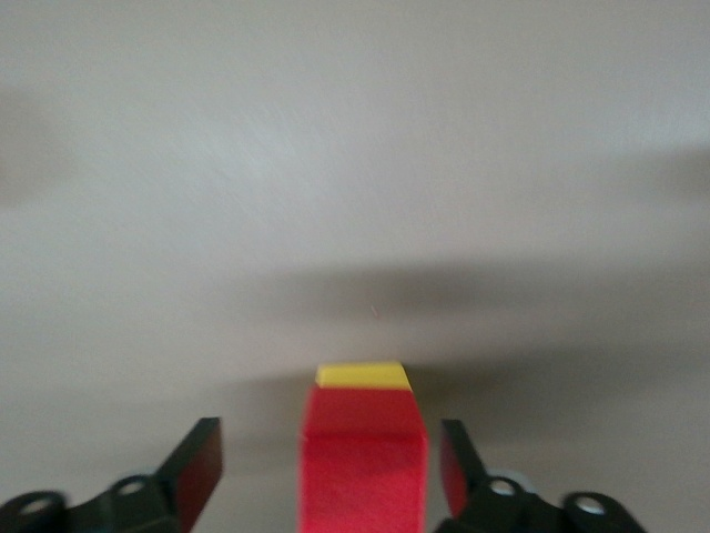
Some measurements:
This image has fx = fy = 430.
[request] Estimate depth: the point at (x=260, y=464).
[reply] 26.6cm.
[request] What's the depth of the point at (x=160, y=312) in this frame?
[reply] 25.4cm.
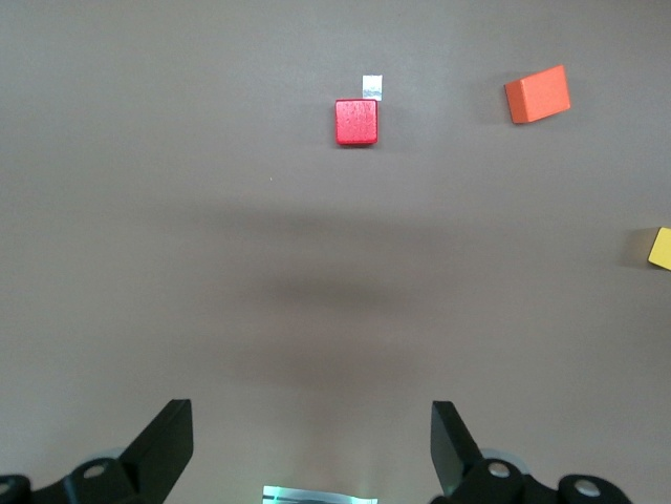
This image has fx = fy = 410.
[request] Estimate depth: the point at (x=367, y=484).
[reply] 67.3cm.
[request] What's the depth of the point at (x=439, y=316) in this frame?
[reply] 59.2cm.
